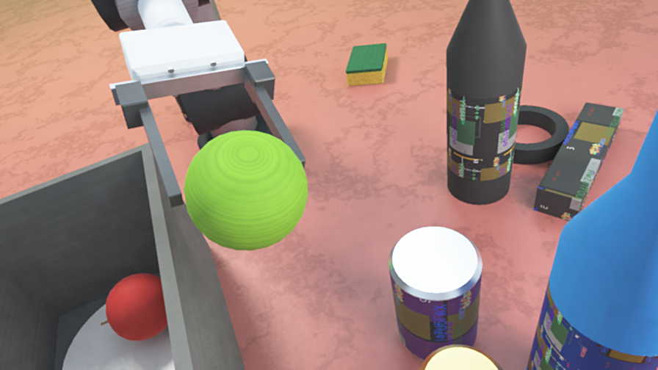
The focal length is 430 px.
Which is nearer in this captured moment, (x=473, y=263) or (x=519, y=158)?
(x=473, y=263)

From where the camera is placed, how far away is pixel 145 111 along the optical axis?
1.049ft

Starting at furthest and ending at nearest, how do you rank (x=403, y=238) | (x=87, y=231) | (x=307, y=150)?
(x=307, y=150) → (x=87, y=231) → (x=403, y=238)

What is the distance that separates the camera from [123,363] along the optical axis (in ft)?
1.47

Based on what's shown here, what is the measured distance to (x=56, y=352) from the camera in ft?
1.57

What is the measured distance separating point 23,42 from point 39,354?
136.8 centimetres

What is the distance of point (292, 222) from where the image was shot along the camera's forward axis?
278 millimetres

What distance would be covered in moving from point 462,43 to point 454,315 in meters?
0.25

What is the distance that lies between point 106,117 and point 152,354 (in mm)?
614

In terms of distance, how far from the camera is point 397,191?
0.57 meters

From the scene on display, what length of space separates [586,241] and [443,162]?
38.0cm

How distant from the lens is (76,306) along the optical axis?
1.694 ft

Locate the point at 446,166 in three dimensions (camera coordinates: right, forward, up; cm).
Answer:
(16.0, 59.0, 2.6)

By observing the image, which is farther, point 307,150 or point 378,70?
point 378,70

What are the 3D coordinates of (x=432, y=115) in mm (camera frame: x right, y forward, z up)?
(164, 684, 110)

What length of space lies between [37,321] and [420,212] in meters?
0.45

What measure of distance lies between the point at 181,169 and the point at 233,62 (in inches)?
15.05

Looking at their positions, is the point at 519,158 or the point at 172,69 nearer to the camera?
the point at 172,69

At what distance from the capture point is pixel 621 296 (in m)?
0.21

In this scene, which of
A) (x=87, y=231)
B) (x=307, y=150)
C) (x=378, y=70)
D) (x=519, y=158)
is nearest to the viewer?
(x=87, y=231)

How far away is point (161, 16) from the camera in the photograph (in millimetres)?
374

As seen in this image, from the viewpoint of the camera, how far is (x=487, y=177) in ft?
1.63

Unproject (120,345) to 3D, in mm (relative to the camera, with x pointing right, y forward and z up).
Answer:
(-225, 464, -173)
